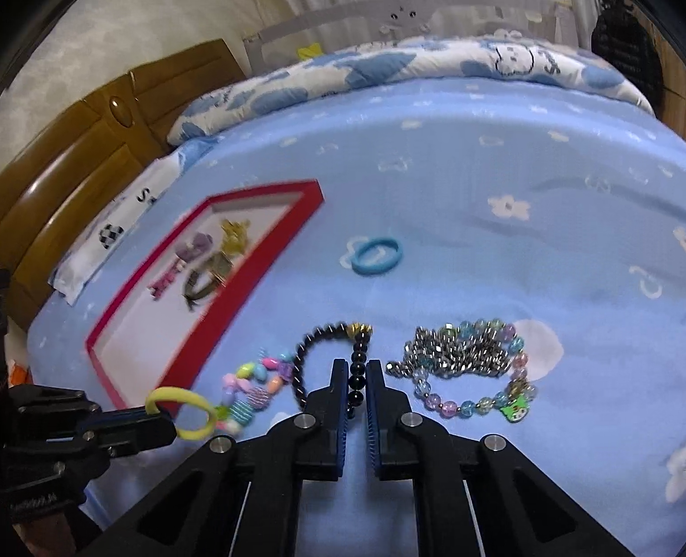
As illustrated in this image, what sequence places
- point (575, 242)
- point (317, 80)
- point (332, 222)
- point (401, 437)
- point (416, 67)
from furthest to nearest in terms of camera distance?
point (317, 80) > point (416, 67) > point (332, 222) > point (575, 242) > point (401, 437)

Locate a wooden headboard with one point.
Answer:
[81,161]

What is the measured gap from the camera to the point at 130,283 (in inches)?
10.78

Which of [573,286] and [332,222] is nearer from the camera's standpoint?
[573,286]

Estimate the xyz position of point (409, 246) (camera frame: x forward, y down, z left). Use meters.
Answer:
(0.204, -0.024, -0.051)

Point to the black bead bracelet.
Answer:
(330, 336)

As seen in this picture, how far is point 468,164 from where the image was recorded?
0.868 feet

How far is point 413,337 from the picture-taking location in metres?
0.151

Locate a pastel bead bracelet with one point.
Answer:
[255,387]

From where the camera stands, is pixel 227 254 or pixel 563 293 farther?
pixel 227 254

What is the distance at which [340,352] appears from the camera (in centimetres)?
15.7

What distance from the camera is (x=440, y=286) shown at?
6.73 inches

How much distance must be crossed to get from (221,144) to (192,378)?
803 millimetres

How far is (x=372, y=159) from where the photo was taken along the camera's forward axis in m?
0.326

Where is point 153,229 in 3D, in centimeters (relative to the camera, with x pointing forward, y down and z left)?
(44.7, -10.4, 38.0)

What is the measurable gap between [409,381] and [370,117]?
0.494 metres

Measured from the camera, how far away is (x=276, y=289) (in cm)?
21.3

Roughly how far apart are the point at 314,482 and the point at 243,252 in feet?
0.722

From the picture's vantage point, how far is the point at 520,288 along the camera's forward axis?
0.150 meters

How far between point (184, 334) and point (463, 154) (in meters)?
0.354
